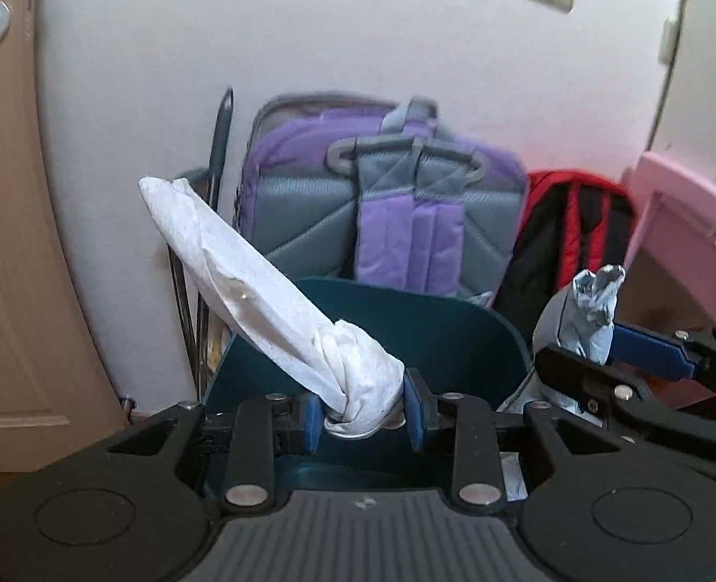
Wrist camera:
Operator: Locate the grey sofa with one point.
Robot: The camera can't see the grey sofa from here.
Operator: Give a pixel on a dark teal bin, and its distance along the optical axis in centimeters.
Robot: (x=422, y=332), 36.2 cm
